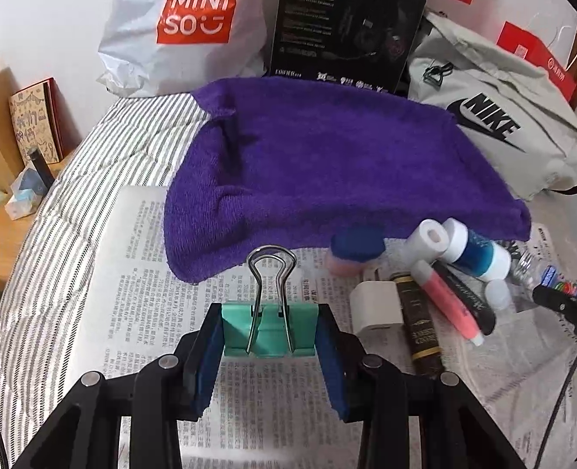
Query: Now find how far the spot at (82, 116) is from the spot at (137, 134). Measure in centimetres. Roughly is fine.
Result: ~40 centimetres.
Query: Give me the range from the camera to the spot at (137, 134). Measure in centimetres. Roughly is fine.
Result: ~25 centimetres.
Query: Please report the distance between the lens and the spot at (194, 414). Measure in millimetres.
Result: ~58 millimetres.
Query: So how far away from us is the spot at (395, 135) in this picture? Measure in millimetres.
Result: ~307 millimetres.
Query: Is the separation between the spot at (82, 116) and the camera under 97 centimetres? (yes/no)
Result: Yes.
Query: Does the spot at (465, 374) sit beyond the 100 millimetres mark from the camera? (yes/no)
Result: Yes.
